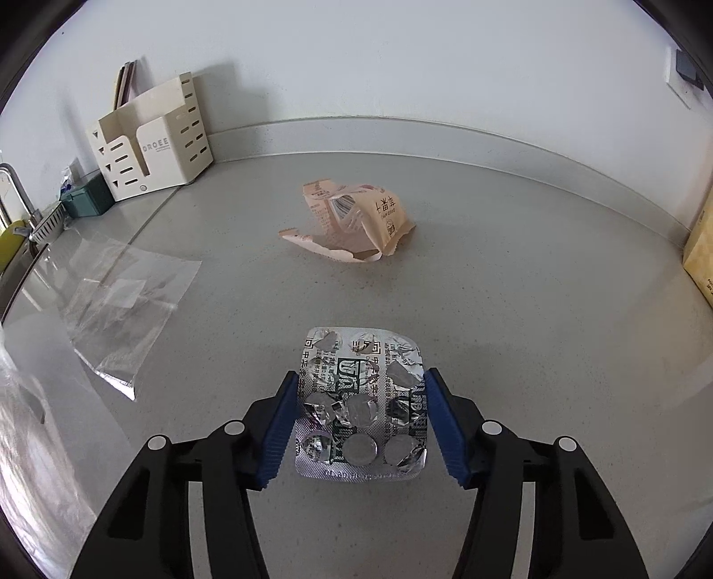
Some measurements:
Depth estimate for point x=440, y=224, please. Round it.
24cm
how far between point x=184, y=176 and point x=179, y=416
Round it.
33cm
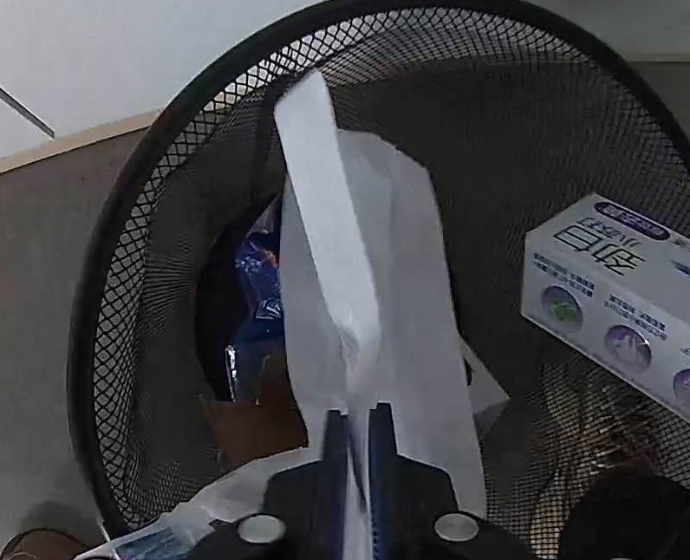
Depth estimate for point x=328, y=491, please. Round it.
9cm
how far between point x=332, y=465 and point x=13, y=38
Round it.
17cm
